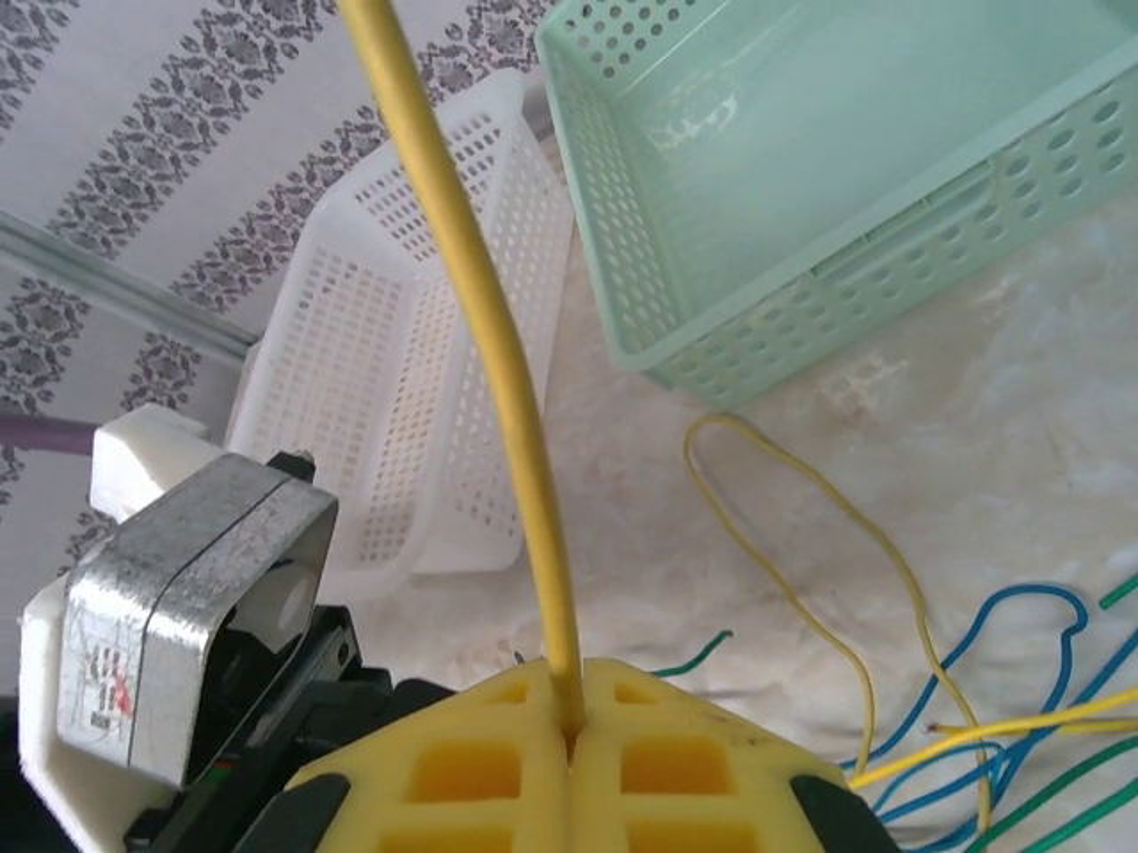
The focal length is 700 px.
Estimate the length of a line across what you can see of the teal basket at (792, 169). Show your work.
Physical size ≈ 23.6 cm
Edge pixels: (575, 204), (1099, 204)
Apparent size = 1099 - 575 = 524 px
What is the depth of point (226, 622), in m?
0.110
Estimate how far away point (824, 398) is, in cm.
33.5
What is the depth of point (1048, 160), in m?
0.253
